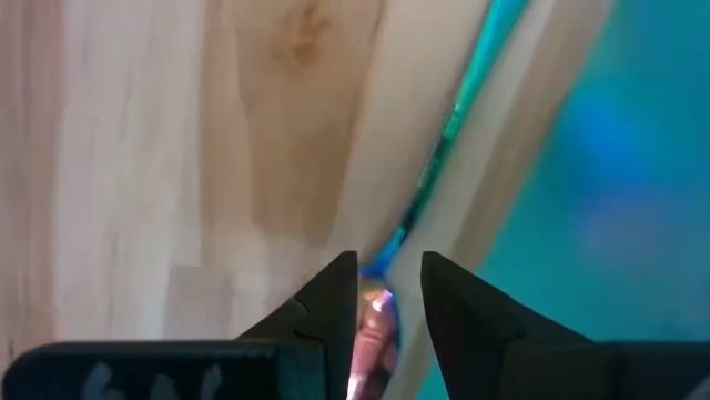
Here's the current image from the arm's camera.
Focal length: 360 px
- how far in front of the tool tip is the teal strip located at (377, 306), along the approach
Answer in meters. Answer in JSON.
- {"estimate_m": 0.012}
- Is the teal strip located at (377, 306) on the gripper's line, within 0.011 meters? Answer in JSON.
- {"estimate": false}
